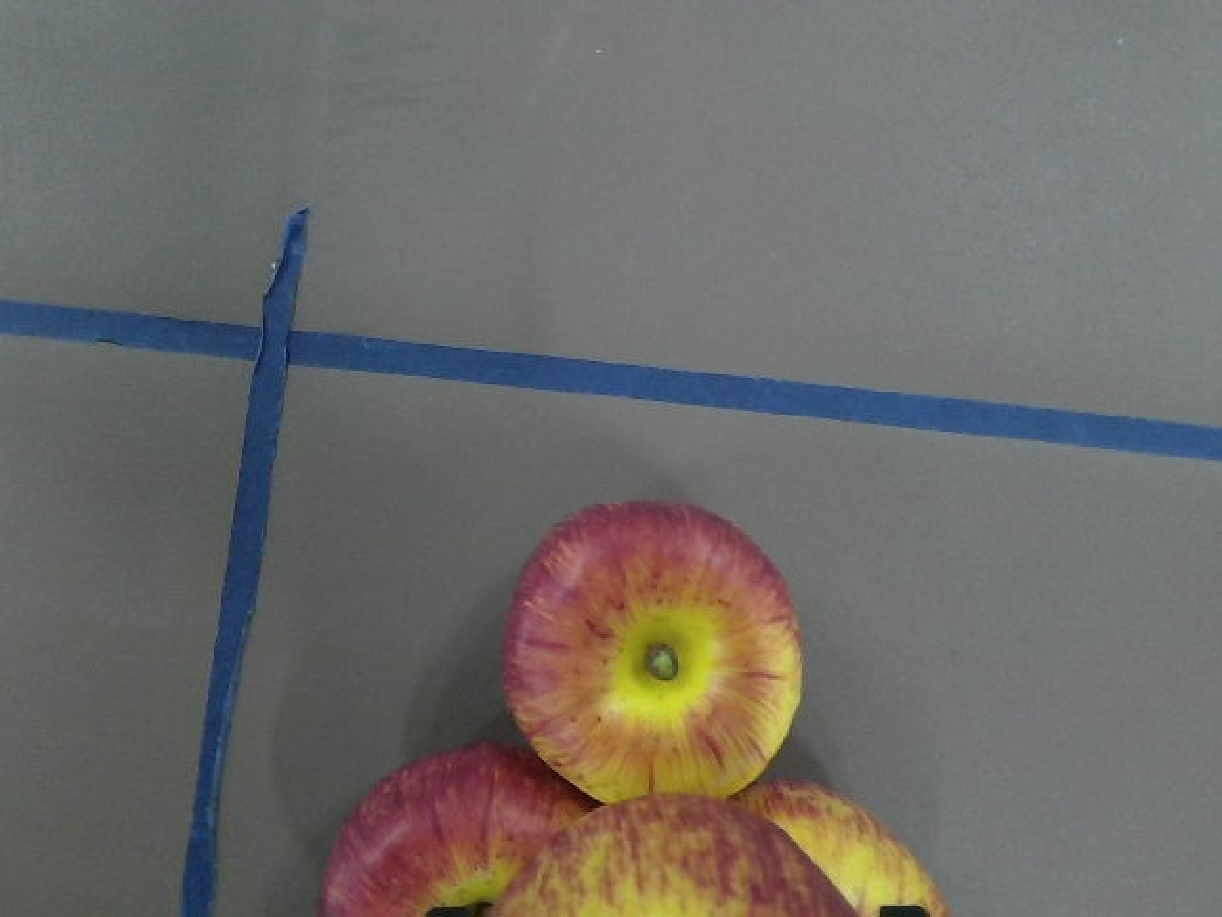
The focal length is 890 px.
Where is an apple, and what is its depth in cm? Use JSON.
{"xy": [655, 644], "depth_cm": 19.1}
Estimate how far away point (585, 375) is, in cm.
25.4
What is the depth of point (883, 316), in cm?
25.7
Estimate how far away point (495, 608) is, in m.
0.248
